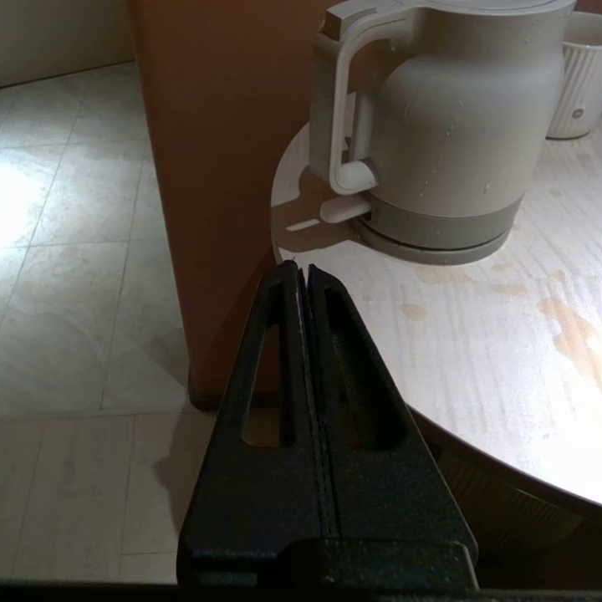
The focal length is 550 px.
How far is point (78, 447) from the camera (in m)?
1.220
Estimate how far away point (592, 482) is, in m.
0.313
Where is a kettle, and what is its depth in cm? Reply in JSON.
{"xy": [461, 61], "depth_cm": 34.3}
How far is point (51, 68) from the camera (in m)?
2.586
